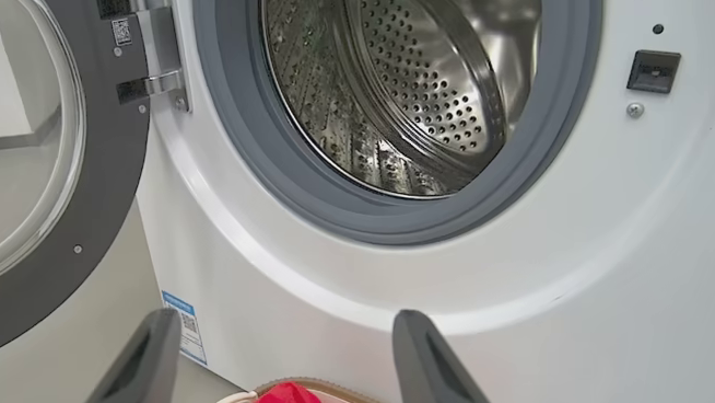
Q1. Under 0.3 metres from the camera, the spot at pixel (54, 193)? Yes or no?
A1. no

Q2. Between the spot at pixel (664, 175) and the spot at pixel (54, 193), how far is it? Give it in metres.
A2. 0.44

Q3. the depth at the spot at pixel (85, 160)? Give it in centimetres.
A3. 44

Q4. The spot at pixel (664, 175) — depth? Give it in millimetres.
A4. 336

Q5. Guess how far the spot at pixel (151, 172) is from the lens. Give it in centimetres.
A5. 58

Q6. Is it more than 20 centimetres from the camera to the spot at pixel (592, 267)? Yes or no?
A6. yes

